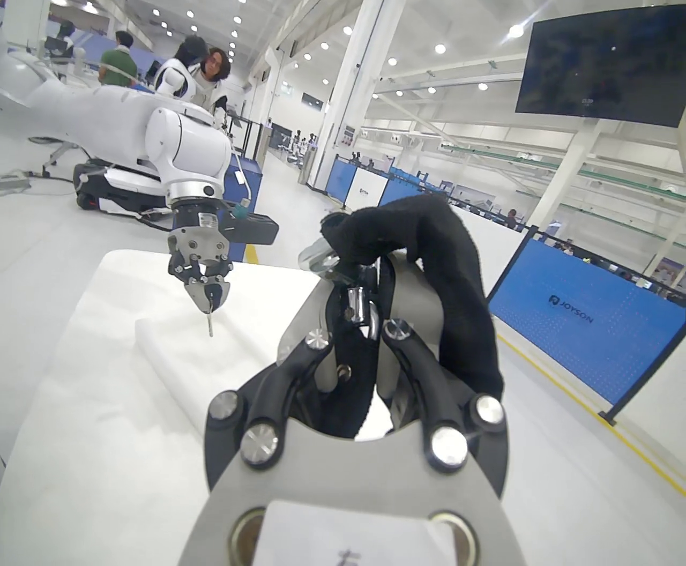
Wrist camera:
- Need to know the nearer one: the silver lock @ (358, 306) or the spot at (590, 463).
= silver lock @ (358, 306)
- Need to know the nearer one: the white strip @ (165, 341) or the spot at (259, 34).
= white strip @ (165, 341)
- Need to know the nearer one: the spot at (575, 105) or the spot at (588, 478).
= spot at (588, 478)
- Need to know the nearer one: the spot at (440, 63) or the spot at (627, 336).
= spot at (627, 336)
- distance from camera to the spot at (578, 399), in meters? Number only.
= 2.17
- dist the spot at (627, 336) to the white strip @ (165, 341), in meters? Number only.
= 3.04
